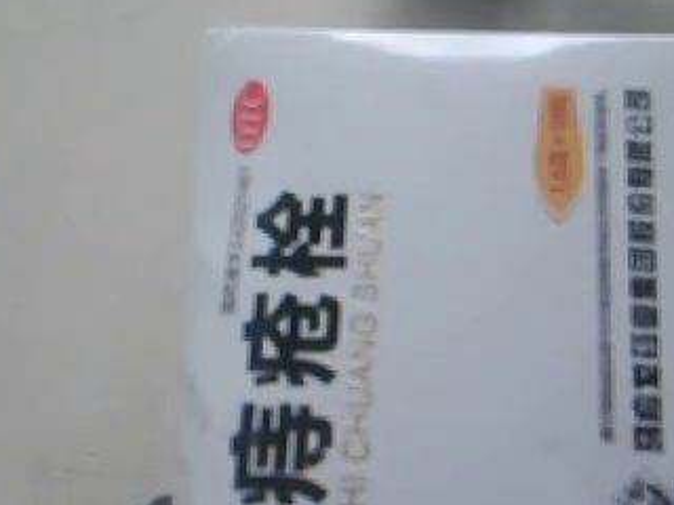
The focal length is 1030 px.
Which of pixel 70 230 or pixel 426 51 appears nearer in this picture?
pixel 426 51

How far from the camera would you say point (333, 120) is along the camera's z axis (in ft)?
0.344

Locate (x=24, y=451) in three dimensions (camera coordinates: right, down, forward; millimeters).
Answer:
(-87, 56, 299)

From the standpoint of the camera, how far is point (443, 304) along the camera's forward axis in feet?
0.320

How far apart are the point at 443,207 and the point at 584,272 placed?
1.5 cm

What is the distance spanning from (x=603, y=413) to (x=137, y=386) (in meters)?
0.221

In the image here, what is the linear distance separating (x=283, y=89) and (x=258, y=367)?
0.029m

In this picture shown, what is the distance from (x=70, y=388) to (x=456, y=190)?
22.5 centimetres

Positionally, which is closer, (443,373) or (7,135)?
(443,373)

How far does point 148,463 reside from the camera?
0.939 feet

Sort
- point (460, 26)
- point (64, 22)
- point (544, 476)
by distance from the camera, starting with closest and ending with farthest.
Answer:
point (544, 476), point (460, 26), point (64, 22)

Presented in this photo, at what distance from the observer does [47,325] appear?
31.5 centimetres

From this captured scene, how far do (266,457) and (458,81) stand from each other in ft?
0.137

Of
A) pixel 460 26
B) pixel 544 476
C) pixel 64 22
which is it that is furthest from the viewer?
pixel 64 22

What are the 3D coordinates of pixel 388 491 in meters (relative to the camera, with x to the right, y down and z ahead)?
(0.005, 0.022, 0.092)

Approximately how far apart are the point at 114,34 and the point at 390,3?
3.68 inches

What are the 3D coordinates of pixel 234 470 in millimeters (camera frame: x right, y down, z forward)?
(-9, 20, 95)

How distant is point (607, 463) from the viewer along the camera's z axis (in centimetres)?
9.1

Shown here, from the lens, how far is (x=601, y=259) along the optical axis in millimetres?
97

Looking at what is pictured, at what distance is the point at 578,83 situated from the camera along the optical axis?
0.103 meters

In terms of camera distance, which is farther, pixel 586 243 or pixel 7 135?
pixel 7 135

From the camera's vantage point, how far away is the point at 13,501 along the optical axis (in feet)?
0.963

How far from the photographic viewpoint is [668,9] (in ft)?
0.984
